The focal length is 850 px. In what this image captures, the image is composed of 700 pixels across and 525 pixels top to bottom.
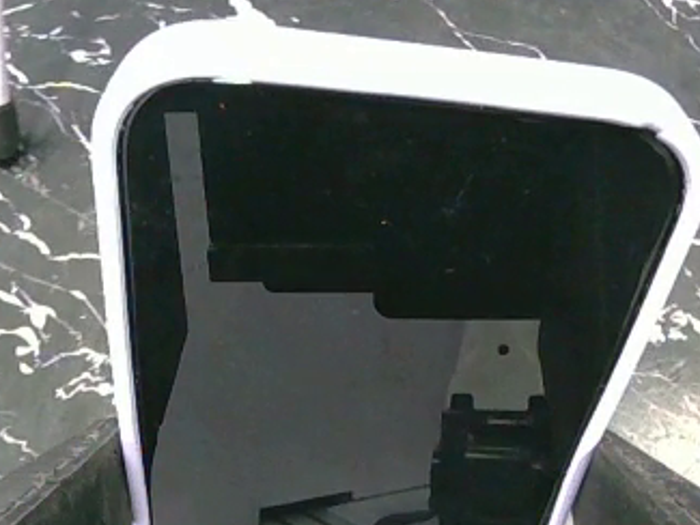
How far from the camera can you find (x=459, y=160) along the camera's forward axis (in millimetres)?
100

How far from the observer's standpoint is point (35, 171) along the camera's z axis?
39.9cm

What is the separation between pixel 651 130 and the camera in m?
0.095

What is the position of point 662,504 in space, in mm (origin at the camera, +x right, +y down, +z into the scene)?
(39, 30, 101)

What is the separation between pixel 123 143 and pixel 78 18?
1.189 ft

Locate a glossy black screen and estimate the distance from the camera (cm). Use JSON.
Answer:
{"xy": [382, 356], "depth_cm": 11.9}

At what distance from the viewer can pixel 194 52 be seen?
0.092 metres

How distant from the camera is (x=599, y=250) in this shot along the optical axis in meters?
0.106

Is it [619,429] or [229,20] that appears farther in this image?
[229,20]

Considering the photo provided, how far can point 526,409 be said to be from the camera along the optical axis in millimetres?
124

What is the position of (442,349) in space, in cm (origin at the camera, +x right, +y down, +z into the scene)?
(1.3, 1.2, 11.9)

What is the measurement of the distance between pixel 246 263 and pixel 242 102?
0.077 feet

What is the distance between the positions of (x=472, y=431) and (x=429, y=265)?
0.031 metres

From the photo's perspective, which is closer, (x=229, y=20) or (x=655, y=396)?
(x=655, y=396)

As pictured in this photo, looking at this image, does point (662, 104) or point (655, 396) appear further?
point (655, 396)

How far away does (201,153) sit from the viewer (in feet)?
0.324

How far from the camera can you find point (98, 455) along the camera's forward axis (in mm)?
122
